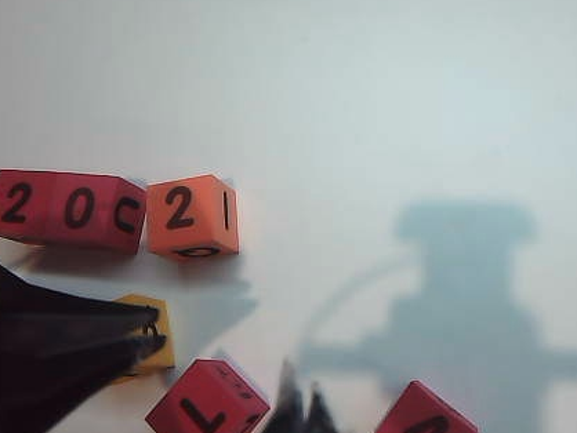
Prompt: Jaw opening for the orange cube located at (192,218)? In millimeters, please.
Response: approx. 66 millimeters

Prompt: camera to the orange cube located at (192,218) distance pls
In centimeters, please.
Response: approx. 45.4 centimeters

